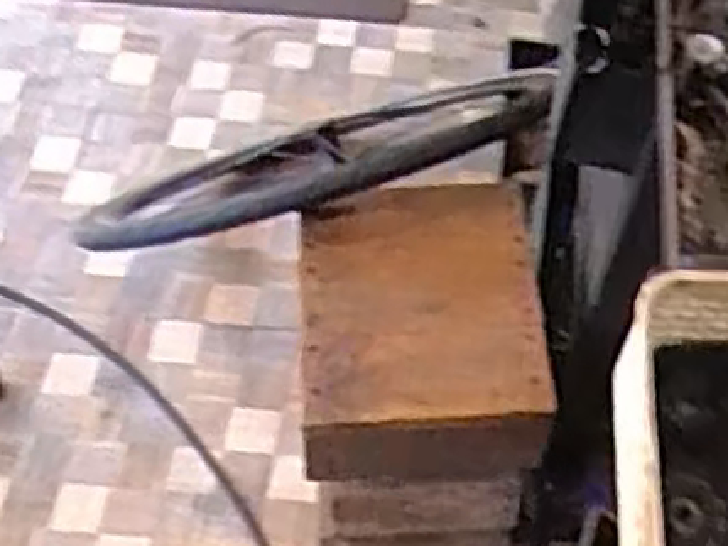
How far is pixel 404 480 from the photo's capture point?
1268 mm

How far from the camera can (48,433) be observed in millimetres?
1599

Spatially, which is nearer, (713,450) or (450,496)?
(713,450)

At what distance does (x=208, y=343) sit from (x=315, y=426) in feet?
1.708

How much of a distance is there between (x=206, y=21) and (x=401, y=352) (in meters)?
1.049

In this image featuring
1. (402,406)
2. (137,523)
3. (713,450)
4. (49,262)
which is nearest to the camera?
(713,450)

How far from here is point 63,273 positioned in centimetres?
175.9

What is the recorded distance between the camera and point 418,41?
198.2cm

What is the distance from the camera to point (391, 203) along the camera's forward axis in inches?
51.31

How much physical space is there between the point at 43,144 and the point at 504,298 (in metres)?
0.947

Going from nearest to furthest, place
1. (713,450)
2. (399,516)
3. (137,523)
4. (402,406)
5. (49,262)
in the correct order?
(713,450)
(402,406)
(399,516)
(137,523)
(49,262)

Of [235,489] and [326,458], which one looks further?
[235,489]

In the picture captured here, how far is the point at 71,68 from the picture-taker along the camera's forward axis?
79.24 inches

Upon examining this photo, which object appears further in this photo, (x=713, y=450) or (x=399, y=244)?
(x=399, y=244)

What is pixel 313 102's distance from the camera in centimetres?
188.4

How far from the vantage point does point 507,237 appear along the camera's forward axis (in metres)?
1.305

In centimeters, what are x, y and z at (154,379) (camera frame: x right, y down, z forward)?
(-28.1, 14.4, 164.6)

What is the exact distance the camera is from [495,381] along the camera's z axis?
1182 millimetres

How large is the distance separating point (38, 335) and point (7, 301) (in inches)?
2.76

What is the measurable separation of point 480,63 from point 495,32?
0.058 m

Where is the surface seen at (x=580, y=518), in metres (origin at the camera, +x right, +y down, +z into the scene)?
(0.265, 0.301, 1.440)

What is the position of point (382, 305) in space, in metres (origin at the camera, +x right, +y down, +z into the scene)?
(0.020, 0.033, 1.215)

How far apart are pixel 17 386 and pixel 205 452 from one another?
0.894 feet
